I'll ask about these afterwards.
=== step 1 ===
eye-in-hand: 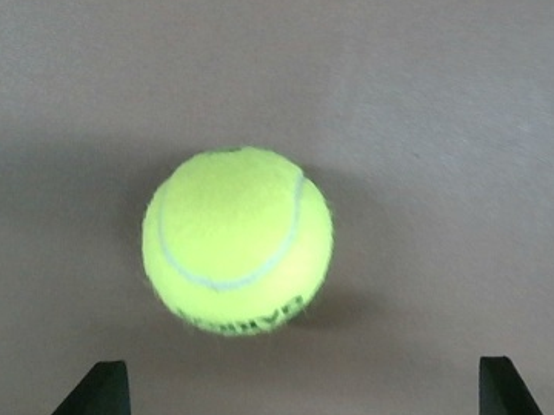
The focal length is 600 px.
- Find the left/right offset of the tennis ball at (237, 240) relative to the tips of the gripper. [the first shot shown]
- 2.2 centimeters left
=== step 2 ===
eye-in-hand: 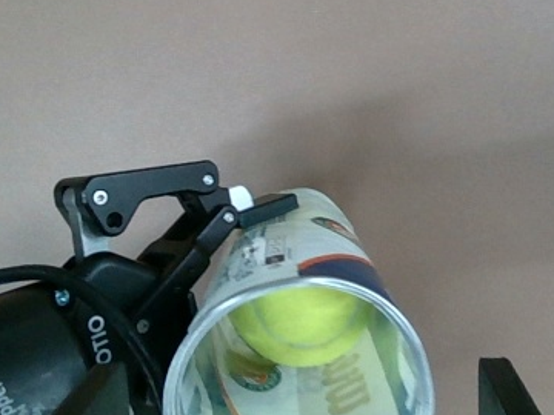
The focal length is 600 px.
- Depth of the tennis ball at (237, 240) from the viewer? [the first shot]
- 18.7 centimeters
